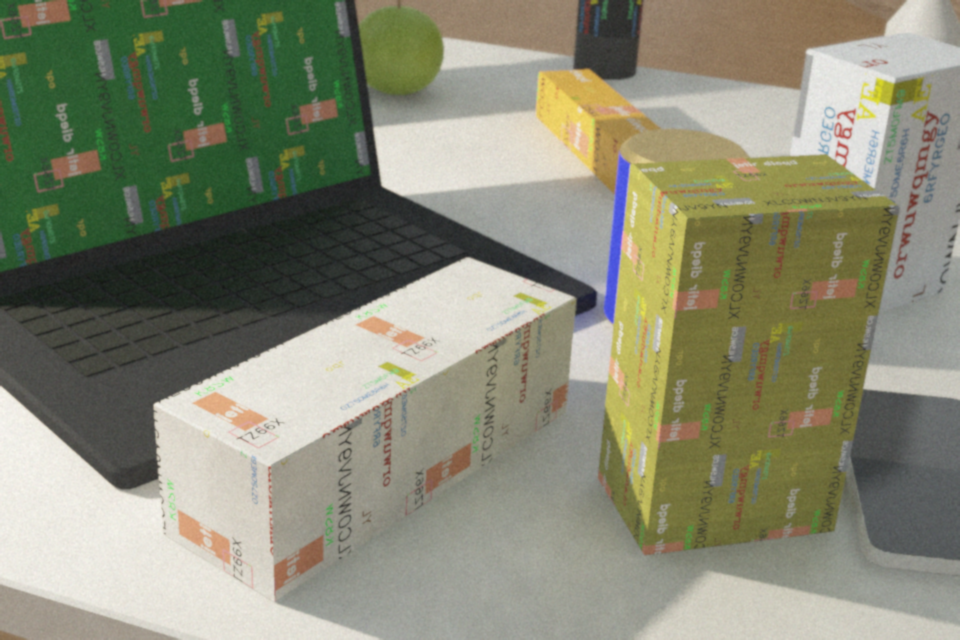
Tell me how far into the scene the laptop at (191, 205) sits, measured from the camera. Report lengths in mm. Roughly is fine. 860 mm.
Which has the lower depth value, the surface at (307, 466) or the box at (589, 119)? The surface at (307, 466).
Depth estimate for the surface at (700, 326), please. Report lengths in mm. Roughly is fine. 554 mm.
